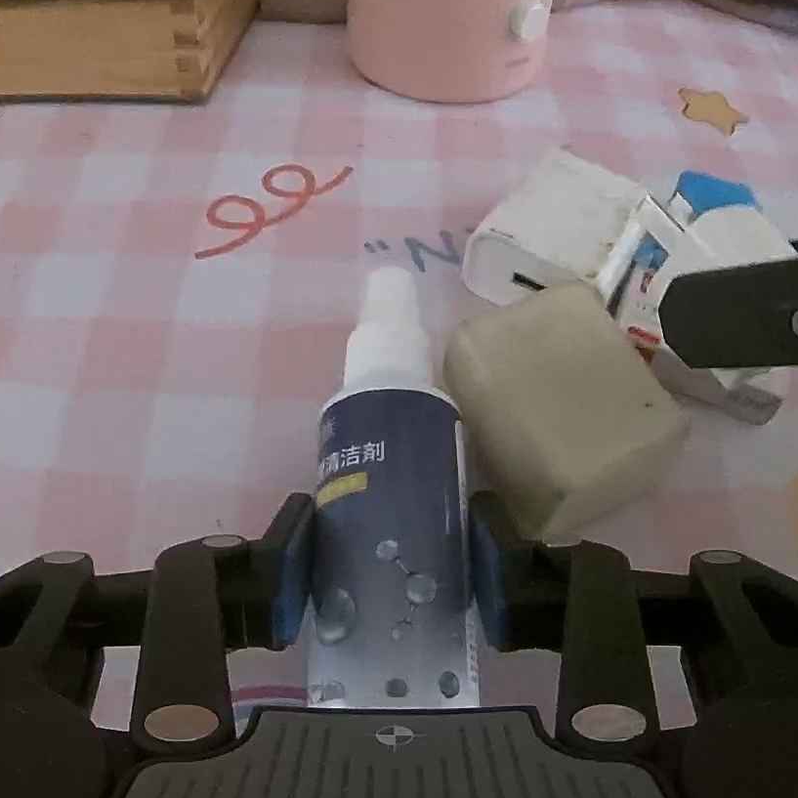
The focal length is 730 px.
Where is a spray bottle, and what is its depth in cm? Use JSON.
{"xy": [393, 640], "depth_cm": 11.5}
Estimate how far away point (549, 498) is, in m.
0.16
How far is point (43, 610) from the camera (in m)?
0.08
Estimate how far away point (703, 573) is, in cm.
8.7
